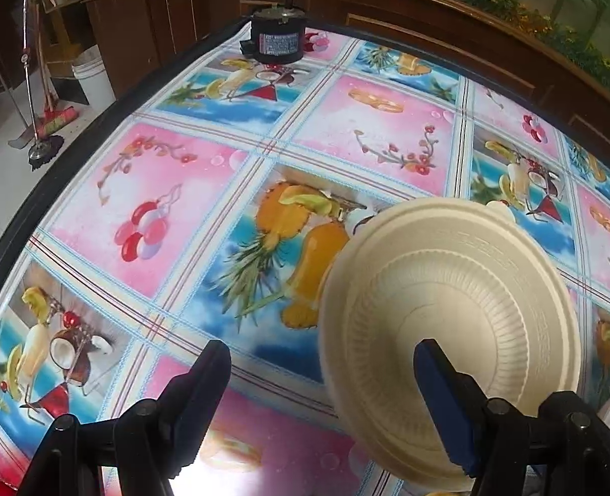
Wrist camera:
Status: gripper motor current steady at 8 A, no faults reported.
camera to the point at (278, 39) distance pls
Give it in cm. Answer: 27 cm
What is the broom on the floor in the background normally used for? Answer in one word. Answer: Sweeping
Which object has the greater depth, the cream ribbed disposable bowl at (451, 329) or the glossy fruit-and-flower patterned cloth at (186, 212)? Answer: the glossy fruit-and-flower patterned cloth
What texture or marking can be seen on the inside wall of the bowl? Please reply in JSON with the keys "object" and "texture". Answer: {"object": "bowl", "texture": "ribbed"}
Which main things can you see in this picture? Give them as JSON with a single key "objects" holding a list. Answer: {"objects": ["cream bowl", "patterned tablecloth", "small black cylindrical object with a label", "white bucket", "broom", "black gripper fingers"]}
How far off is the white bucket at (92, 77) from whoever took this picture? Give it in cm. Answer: 117 cm
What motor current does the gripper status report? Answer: The status reports a gripper motor current of 8 A.
